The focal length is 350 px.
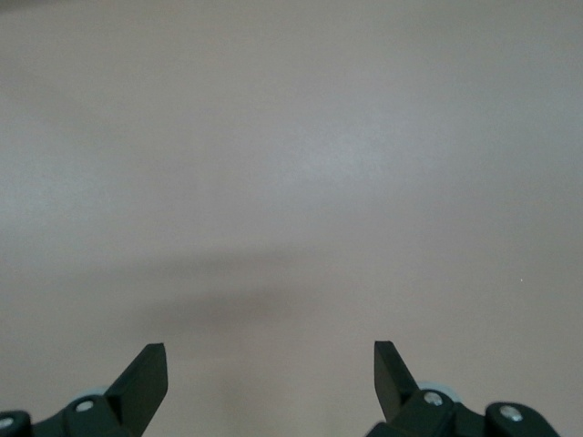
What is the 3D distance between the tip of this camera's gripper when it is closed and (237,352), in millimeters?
539

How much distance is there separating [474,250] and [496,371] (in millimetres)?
235

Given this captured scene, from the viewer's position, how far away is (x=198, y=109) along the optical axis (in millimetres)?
628

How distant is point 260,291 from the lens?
0.650m

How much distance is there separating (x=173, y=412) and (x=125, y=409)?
0.654 meters

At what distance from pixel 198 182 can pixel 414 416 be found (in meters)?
0.590

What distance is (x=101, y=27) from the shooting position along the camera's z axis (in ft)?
2.035

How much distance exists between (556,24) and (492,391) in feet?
2.205

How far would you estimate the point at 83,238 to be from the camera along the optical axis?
64.8 cm

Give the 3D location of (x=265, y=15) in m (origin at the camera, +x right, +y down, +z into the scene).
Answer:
(-0.050, -0.360, 0.614)

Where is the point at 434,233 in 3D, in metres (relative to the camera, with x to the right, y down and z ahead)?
(0.256, 0.025, 0.637)

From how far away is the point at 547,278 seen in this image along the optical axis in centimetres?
64.1

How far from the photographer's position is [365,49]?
61.6 cm

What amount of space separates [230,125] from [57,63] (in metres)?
0.331

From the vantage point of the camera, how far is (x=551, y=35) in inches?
24.00

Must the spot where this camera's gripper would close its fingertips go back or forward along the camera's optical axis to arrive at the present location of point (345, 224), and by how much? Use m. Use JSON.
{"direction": "forward", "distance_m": 0.475}

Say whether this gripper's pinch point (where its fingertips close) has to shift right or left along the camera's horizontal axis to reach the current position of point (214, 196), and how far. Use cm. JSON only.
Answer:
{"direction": "left", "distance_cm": 13.3}

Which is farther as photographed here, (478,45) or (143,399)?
(478,45)

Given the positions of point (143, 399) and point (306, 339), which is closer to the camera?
point (143, 399)

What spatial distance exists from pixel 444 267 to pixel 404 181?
0.569ft

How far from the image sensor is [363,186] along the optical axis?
0.633m

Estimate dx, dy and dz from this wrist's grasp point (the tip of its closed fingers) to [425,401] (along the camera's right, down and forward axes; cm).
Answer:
(5.0, -0.6, -6.1)

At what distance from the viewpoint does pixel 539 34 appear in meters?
0.610

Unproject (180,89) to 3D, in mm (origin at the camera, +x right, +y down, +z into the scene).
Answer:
(-202, -232, 626)
